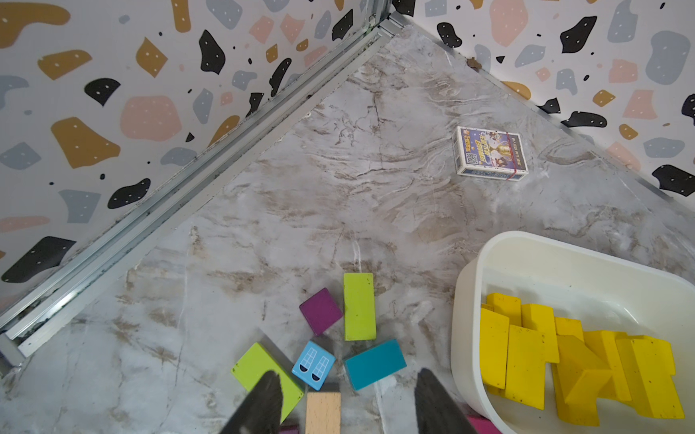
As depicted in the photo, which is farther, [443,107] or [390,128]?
[443,107]

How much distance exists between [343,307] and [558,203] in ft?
0.998

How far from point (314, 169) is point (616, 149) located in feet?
1.488

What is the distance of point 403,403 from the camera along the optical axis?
23.6 centimetres

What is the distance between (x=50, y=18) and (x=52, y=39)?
0.012m

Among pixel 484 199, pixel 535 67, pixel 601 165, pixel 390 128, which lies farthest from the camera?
pixel 535 67

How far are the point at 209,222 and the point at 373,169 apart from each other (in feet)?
0.623

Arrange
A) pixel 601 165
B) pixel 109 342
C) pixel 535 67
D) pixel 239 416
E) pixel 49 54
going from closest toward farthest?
pixel 239 416
pixel 49 54
pixel 109 342
pixel 601 165
pixel 535 67

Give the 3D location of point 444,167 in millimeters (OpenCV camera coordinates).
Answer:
(122, -57, 342)

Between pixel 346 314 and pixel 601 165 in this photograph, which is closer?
pixel 346 314

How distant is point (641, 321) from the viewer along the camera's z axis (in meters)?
0.283

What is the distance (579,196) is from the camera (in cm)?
35.4

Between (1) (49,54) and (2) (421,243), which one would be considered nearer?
(1) (49,54)

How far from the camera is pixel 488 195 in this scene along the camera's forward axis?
334 mm

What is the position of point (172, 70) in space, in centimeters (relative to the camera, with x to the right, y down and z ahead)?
(-17.1, -13.4, 27.2)

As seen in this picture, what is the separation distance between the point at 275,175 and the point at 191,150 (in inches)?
4.73

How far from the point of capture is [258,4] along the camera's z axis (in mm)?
308

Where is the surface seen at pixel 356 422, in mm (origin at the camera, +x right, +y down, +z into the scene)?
(8, 169, 227)

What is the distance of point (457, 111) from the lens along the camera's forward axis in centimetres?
38.2

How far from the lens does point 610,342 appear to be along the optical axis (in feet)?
0.817

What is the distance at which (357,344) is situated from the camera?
0.821ft

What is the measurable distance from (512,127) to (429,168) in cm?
15.2

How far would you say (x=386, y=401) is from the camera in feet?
0.774
